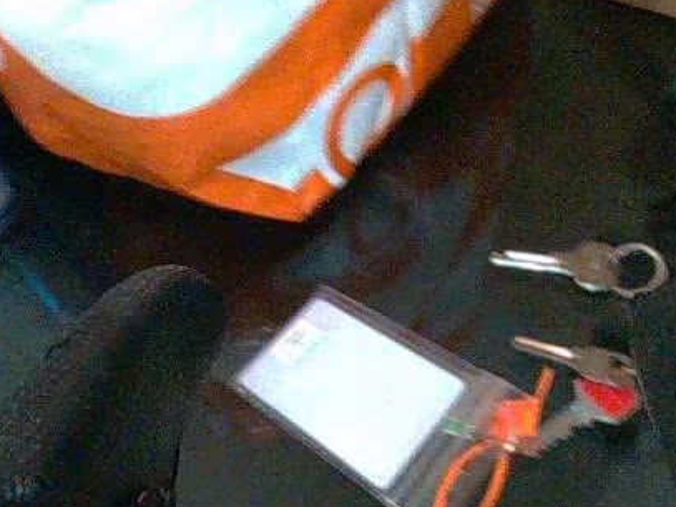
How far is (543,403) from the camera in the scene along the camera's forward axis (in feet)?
0.85

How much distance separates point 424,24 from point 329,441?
18.7 cm

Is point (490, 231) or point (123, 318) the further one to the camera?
point (490, 231)

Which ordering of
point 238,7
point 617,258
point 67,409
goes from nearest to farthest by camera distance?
1. point 67,409
2. point 238,7
3. point 617,258

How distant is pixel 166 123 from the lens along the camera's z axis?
242 millimetres

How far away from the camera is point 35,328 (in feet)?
1.09

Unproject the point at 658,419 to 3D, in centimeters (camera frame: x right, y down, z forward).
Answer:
(4.3, 2.2, 8.8)

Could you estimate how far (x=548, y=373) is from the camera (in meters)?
0.27

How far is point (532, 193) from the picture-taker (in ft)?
1.07

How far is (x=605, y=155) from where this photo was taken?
1.091 ft

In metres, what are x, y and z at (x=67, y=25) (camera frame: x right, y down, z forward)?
(-0.086, -0.073, 0.217)

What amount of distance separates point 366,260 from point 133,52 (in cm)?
14.4

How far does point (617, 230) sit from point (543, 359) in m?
0.08

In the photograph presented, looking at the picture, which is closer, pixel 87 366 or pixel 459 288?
pixel 87 366

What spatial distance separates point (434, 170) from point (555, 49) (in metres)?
0.11

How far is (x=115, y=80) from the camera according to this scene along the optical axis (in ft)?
0.76

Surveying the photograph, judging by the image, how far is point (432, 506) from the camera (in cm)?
23.8

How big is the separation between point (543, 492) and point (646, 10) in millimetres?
287

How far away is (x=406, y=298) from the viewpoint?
30.3 centimetres

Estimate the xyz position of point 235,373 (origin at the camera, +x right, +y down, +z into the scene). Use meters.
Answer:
(-0.044, 0.052, 0.293)

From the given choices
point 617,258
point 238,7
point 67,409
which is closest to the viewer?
point 67,409

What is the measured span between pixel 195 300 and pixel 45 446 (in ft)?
0.11
